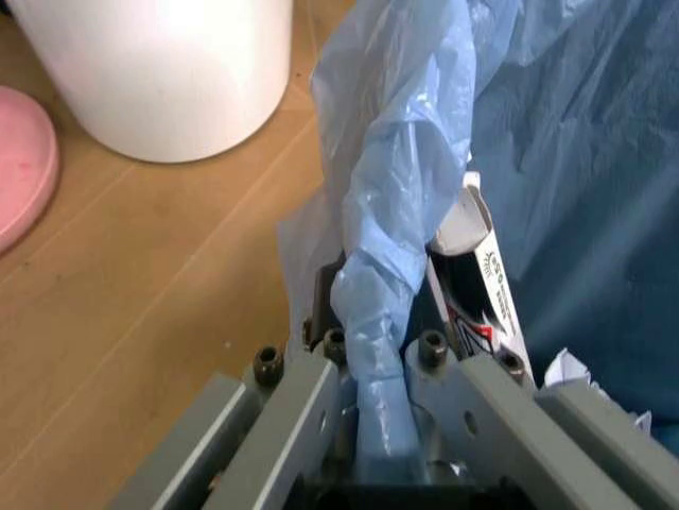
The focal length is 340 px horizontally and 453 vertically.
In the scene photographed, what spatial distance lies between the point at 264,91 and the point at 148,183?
180 mm

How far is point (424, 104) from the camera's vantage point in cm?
9.3

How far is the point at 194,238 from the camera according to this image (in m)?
0.433

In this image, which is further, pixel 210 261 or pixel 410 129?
pixel 210 261

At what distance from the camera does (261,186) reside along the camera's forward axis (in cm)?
47.5

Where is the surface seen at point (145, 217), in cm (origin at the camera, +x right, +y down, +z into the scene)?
(-24.2, -3.9, 43.3)

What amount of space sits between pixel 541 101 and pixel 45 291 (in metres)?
0.492

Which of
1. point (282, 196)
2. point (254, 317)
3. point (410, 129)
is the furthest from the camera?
point (282, 196)

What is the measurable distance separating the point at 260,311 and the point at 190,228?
0.125m

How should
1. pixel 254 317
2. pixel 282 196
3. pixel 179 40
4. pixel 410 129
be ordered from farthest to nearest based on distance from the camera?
pixel 282 196 → pixel 254 317 → pixel 179 40 → pixel 410 129

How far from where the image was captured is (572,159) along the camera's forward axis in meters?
0.185

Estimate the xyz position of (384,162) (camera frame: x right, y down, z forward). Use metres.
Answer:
(0.013, -0.020, 0.095)

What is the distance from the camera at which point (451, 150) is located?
96 millimetres

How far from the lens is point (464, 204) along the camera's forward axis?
15.5 centimetres

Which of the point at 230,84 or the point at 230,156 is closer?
the point at 230,84

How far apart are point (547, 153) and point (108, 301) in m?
0.436

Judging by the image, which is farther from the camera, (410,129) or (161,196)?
(161,196)

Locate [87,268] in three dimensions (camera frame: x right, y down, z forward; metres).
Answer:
(-0.293, 0.009, 0.401)

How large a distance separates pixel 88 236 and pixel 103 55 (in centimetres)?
16.3

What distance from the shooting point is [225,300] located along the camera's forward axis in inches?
16.11

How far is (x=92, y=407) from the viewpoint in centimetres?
35.0

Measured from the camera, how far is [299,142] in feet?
1.688

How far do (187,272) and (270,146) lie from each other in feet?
0.598
